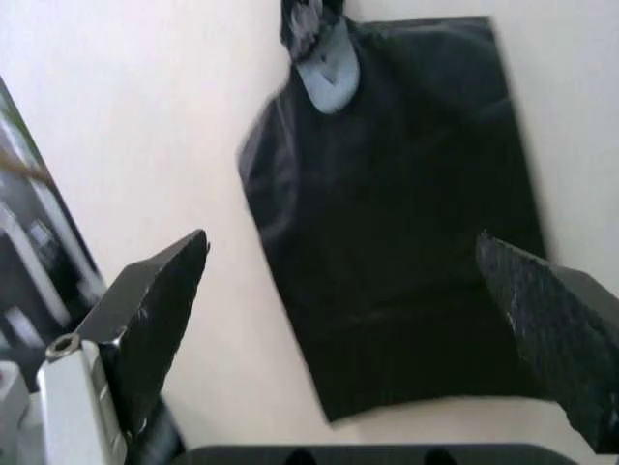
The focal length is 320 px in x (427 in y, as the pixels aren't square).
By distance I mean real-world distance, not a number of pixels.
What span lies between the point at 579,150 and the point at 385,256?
20.1cm

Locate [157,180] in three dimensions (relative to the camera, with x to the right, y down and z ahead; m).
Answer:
(-0.253, -0.067, 0.530)

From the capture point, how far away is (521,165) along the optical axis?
0.29 metres

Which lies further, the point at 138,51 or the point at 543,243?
the point at 138,51

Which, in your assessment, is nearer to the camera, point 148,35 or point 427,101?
point 427,101

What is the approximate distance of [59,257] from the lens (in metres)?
1.15

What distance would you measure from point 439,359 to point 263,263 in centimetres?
26.9

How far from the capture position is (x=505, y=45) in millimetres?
301

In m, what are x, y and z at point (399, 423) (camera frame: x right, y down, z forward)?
(0.145, 0.222, 0.486)

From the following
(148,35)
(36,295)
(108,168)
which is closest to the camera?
(148,35)

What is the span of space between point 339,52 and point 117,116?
0.40 m

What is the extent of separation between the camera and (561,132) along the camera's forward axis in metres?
0.30

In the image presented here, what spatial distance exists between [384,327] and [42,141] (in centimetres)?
68.7

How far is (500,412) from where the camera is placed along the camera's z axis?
0.41 m

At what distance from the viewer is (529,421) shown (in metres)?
0.40

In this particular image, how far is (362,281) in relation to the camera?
0.38 m

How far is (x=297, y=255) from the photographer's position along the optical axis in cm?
40.5

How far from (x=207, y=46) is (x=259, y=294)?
28.7cm

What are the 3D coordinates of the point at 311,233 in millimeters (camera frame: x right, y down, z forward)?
(7, 0, 389)

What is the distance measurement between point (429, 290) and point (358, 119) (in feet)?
0.53

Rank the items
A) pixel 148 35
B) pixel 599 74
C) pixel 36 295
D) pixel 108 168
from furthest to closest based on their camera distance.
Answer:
pixel 36 295
pixel 108 168
pixel 148 35
pixel 599 74

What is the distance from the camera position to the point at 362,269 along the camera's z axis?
37.7 centimetres
